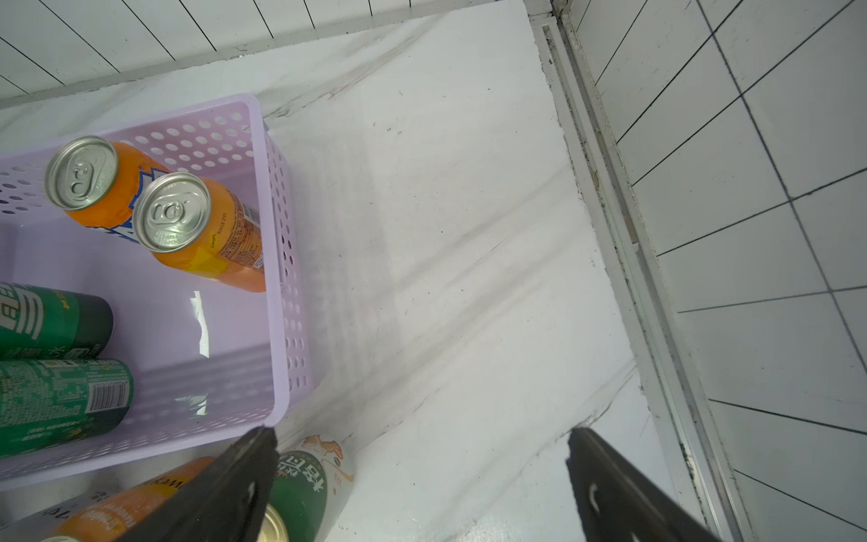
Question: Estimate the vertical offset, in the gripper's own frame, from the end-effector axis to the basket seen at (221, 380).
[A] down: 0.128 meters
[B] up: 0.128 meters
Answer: A

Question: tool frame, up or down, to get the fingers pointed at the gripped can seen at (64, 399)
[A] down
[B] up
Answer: A

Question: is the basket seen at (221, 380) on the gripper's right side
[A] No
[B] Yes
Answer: A

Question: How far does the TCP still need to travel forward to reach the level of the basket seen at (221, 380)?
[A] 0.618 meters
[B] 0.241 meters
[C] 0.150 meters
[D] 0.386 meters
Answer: C

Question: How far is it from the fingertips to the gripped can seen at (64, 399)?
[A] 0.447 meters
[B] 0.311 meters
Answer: B

